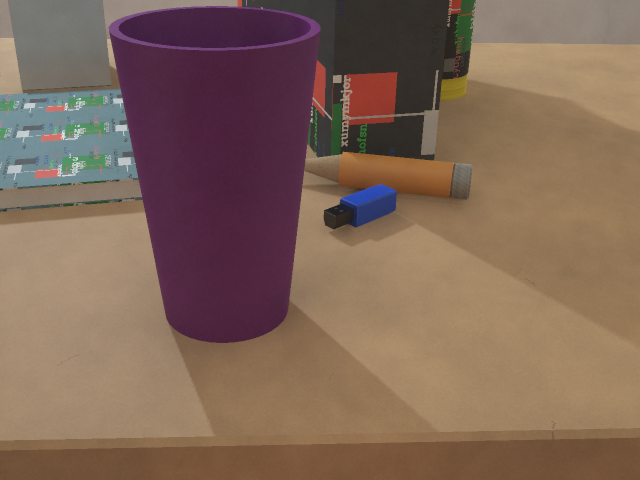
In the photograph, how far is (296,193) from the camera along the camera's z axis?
0.840ft

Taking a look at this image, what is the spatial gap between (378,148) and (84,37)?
246 mm

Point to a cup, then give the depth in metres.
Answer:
(219, 157), 0.230 metres

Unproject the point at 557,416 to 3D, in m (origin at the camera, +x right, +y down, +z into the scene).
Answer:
(0.074, 0.055, 0.237)

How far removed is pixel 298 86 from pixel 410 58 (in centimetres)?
17.2

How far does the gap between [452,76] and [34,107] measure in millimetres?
275

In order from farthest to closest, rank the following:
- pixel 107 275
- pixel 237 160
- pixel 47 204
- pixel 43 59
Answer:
pixel 43 59 → pixel 47 204 → pixel 107 275 → pixel 237 160

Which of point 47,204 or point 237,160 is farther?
point 47,204

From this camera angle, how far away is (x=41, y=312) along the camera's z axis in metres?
0.283

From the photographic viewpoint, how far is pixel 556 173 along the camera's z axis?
1.370 ft

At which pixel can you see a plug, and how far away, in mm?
(361, 207), 348 mm

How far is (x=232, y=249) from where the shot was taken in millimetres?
248

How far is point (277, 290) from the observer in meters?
0.268

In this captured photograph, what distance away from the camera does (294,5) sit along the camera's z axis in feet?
1.464

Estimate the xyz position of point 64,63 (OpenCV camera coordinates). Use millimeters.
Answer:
(-178, -123, 532)

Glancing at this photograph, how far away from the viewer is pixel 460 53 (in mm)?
524

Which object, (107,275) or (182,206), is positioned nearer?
(182,206)

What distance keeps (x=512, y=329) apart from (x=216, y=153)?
0.128m

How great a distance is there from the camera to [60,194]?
1.195ft
